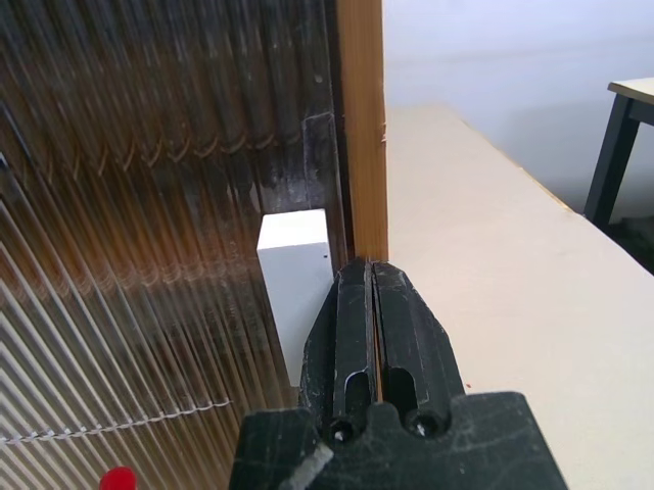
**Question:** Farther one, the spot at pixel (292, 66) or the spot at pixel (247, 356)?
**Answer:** the spot at pixel (247, 356)

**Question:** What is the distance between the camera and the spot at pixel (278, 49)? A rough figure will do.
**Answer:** ~9 cm

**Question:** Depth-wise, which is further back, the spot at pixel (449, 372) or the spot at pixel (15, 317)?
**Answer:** the spot at pixel (15, 317)

